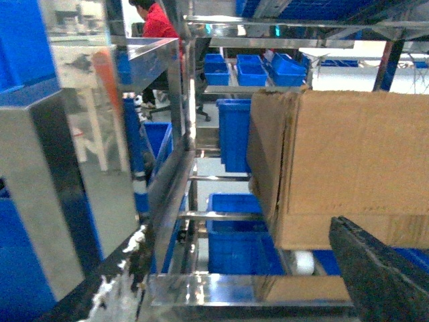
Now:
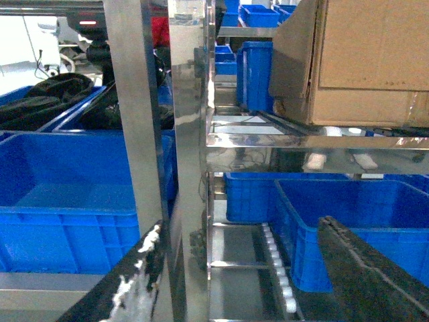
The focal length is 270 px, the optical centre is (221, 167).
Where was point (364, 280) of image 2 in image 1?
on the gripper
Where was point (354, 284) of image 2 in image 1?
on the gripper
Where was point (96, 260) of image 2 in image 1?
out of view
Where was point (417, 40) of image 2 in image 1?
[399, 166]
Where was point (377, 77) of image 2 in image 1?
[355, 202]
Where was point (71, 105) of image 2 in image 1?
hidden
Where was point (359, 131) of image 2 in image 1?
hidden
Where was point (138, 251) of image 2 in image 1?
on the gripper
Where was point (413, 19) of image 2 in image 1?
[394, 144]
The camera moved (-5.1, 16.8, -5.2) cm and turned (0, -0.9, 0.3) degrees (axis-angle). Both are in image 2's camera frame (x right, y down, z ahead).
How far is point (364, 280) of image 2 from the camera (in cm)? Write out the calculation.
In image 1: it moves with the camera, so can't triangulate
Estimated depth ~ 7.3 cm
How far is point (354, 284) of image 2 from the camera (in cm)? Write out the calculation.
In image 1: it moves with the camera, so can't triangulate
Estimated depth ~ 7.8 cm
